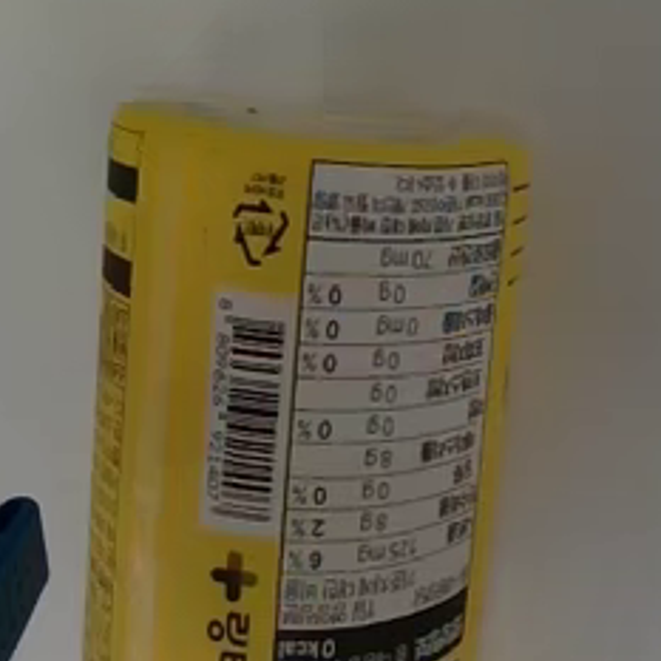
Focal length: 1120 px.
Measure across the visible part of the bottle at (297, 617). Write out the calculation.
Real size ≈ 5.8 cm
Endpoints: (89, 600), (474, 633)
Size in the image = sqrt((474 - 89)^2 + (633 - 600)^2) = 386 px
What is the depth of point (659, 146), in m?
0.192
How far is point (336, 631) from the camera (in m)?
0.152
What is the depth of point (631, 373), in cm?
19.6
